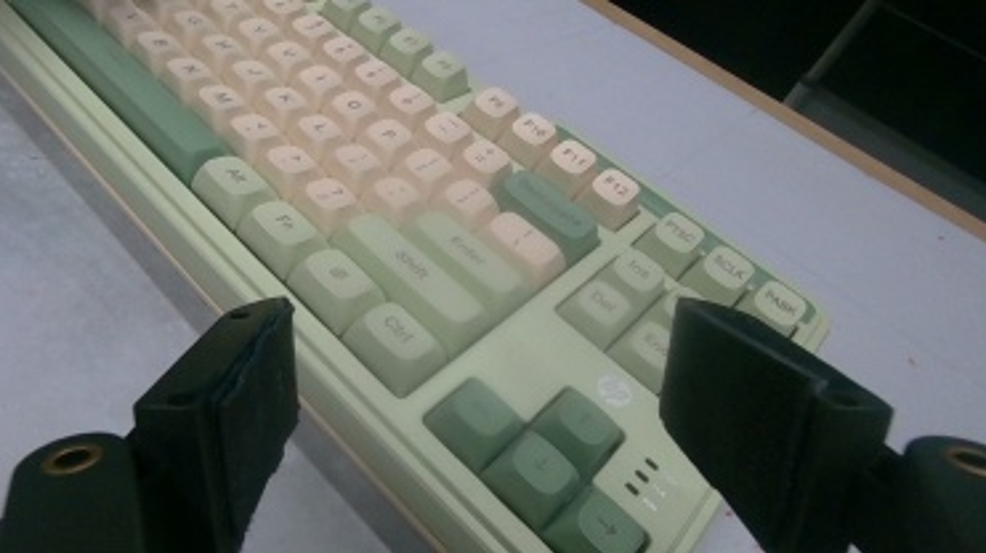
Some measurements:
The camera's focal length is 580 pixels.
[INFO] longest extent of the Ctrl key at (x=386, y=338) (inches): 1
